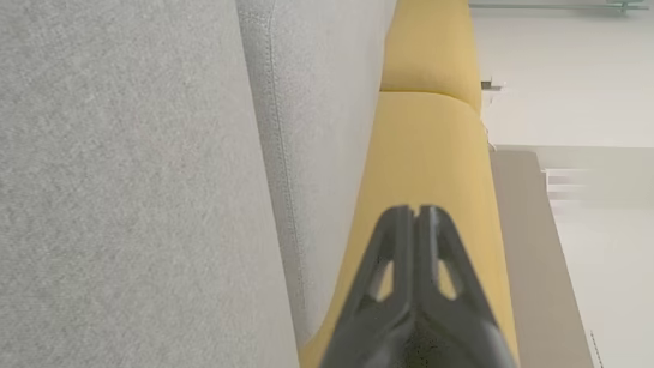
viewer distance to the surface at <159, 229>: 276 mm
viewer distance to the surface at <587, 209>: 2231 mm
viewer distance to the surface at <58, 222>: 210 mm
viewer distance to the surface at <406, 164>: 1439 mm
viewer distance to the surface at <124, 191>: 248 mm
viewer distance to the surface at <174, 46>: 291 mm
